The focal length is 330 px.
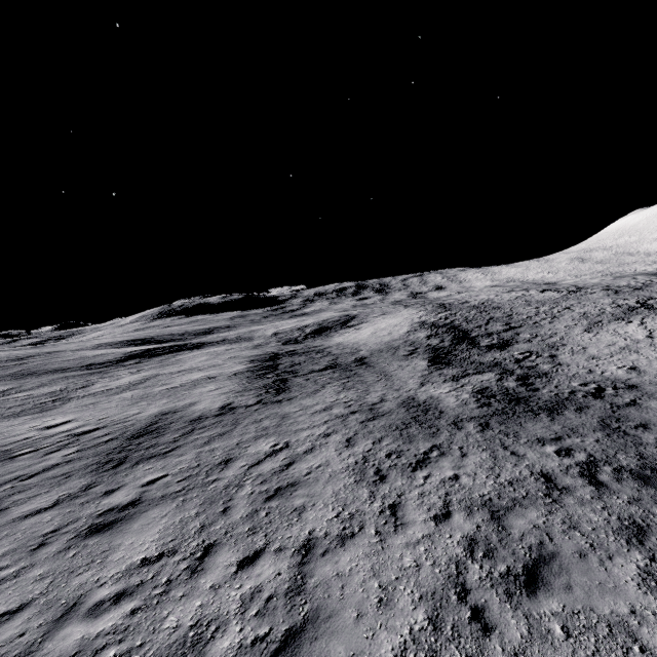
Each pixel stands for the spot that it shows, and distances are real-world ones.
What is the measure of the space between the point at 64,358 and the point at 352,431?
4371cm

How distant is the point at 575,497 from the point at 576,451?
264 cm

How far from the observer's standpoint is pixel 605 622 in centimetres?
469

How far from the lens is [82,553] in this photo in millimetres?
7141

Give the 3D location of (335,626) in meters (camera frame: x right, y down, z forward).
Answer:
(0.10, 4.51, 4.96)

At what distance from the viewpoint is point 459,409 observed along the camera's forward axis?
1393 centimetres

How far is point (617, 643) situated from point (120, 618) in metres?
7.42

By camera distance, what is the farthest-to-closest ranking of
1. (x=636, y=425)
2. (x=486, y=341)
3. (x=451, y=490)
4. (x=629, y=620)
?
(x=486, y=341)
(x=636, y=425)
(x=451, y=490)
(x=629, y=620)

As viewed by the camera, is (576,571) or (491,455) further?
(491,455)

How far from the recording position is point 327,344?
36312 millimetres

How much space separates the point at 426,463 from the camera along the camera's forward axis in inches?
377

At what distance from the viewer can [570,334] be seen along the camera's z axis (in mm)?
27688

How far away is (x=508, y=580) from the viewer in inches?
216

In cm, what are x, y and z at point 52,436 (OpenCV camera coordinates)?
(-1269, 499, 1512)

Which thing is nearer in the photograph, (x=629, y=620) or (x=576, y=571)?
(x=629, y=620)

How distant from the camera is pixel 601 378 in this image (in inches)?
672

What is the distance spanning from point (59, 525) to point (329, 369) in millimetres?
17290

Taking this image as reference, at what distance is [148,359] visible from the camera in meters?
37.2

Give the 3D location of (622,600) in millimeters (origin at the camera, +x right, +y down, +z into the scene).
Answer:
(4480, 4136, 5004)

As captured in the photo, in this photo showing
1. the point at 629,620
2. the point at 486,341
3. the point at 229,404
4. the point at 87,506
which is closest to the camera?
the point at 629,620

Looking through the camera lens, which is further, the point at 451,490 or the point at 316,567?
the point at 451,490

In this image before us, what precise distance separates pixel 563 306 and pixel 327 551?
1683 inches

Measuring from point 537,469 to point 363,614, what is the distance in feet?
20.4
